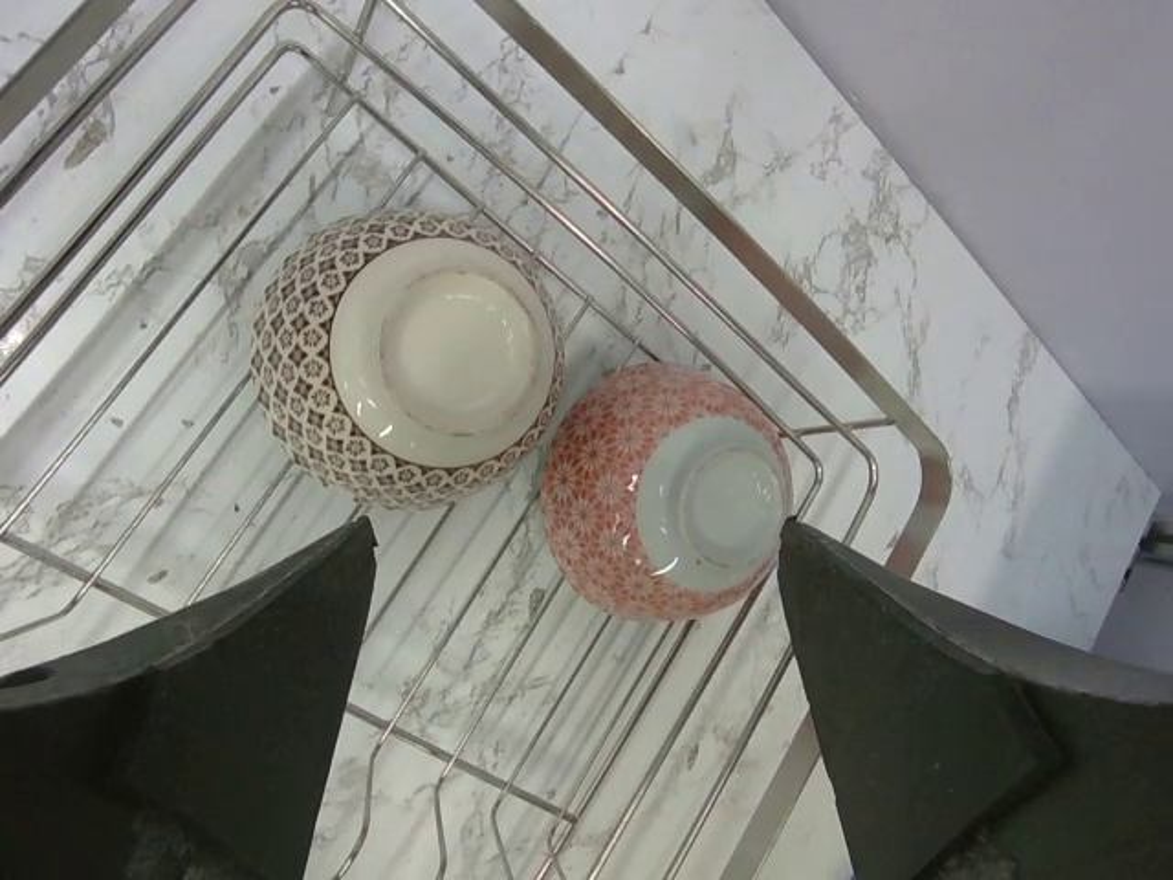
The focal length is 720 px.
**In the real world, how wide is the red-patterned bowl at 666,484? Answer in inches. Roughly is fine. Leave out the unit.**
4

